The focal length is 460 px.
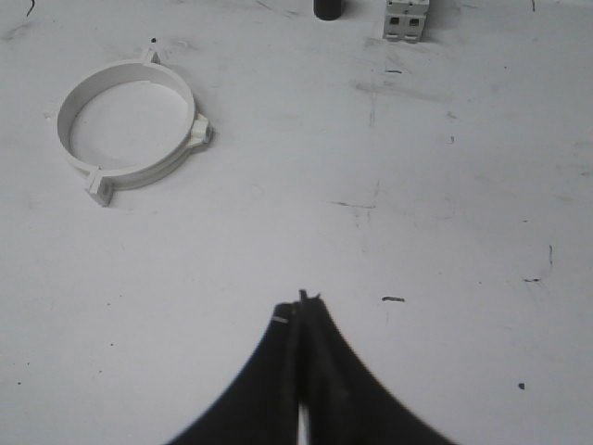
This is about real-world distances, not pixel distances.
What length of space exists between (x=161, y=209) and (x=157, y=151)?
0.06 m

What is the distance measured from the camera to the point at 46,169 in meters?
0.38

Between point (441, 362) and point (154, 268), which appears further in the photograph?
point (154, 268)

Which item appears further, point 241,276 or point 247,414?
point 241,276

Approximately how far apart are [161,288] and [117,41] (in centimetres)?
26.6

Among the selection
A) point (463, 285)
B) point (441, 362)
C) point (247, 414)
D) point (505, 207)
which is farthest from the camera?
point (505, 207)

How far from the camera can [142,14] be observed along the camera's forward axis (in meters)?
0.47

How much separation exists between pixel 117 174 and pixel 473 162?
28.3 centimetres

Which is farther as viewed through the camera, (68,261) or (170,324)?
(68,261)

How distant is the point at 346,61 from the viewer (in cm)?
43.0

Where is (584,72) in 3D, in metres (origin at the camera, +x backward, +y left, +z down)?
(-0.414, -0.261, -0.125)

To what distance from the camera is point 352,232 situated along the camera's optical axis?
347 mm

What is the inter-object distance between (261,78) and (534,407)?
0.33 metres

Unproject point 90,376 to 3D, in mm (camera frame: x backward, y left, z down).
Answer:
(-304, 134, 109)

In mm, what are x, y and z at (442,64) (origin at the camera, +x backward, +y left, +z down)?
(-424, -137, -136)

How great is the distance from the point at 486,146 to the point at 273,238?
0.19 meters

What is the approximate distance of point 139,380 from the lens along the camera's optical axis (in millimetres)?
302

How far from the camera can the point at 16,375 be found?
306mm

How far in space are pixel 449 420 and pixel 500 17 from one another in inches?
14.76

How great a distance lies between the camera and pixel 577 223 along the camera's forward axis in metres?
0.34

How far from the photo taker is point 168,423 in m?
0.29

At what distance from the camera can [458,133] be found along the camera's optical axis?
387 millimetres

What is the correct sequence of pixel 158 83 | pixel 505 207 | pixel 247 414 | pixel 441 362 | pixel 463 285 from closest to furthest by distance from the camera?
pixel 247 414 → pixel 441 362 → pixel 463 285 → pixel 505 207 → pixel 158 83
